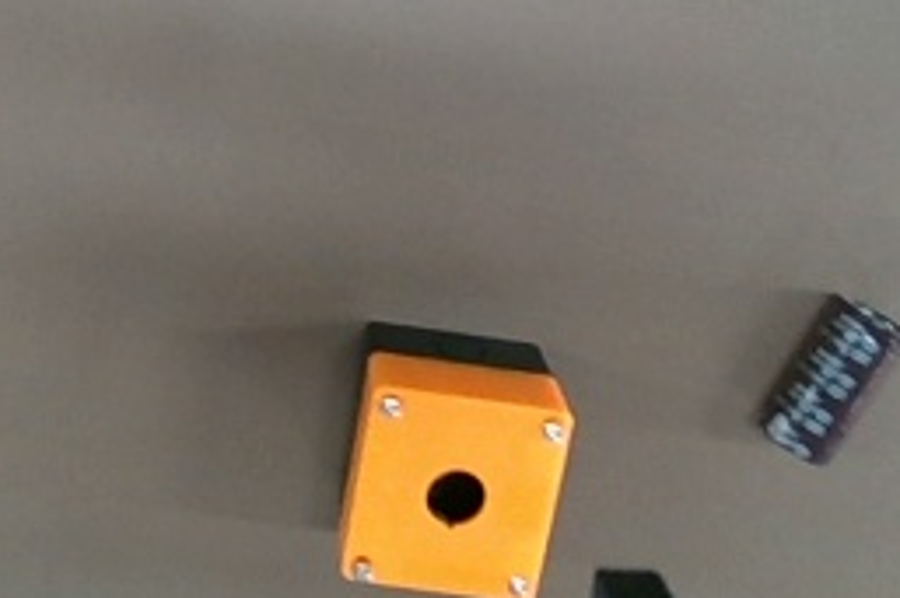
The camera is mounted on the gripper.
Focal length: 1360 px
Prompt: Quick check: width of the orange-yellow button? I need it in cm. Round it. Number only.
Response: 7

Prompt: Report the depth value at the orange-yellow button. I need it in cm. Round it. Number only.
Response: 48

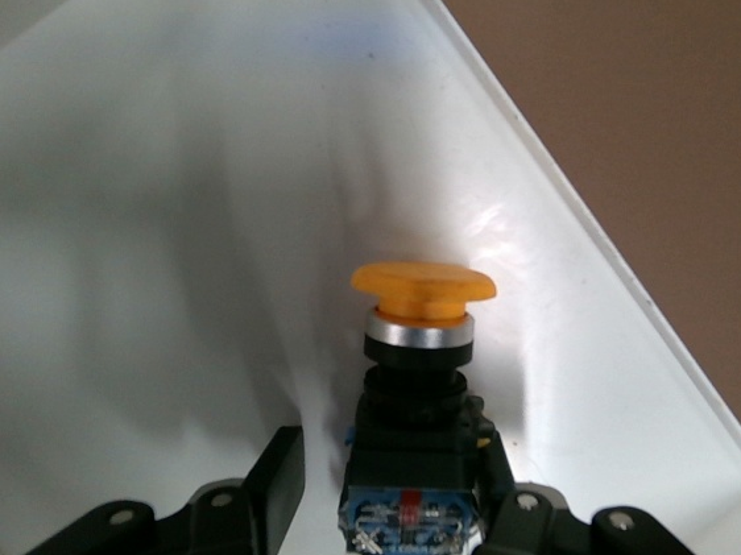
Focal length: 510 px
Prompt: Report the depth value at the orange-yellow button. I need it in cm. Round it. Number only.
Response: 13

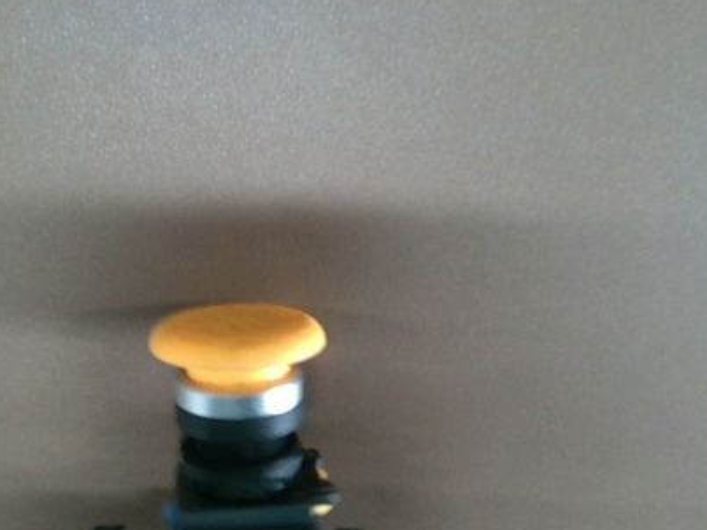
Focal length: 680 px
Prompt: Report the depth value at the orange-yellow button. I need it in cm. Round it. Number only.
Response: 15

